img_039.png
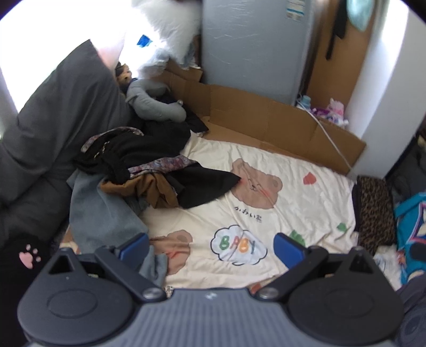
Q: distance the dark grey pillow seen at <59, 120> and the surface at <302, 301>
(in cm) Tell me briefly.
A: 73.5 centimetres
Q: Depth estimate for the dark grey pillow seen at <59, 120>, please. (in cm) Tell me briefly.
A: Roughly 47.3 centimetres from the viewpoint.
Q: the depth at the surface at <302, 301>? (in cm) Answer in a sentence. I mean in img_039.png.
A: The camera is 5.0 centimetres from the surface at <302, 301>.
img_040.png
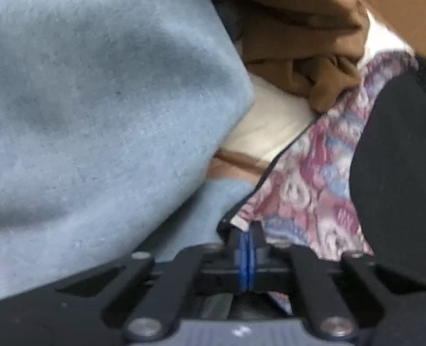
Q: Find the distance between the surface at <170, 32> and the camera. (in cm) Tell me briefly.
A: Close to 15.4 centimetres.
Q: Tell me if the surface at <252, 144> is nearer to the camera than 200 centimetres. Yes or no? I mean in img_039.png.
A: yes
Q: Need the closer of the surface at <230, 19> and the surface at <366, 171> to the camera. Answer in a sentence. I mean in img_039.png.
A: The surface at <230, 19> is nearer the lens.
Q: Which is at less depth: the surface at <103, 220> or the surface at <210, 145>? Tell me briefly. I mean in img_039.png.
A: Closer: the surface at <103, 220>
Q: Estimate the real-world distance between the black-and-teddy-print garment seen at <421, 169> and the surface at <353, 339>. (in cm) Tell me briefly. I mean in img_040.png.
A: Around 33.8 centimetres.
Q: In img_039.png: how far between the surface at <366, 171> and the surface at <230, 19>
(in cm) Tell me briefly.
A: Around 88.5 centimetres, point to point.
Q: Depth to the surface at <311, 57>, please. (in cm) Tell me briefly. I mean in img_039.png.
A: Close to 75.9 centimetres.
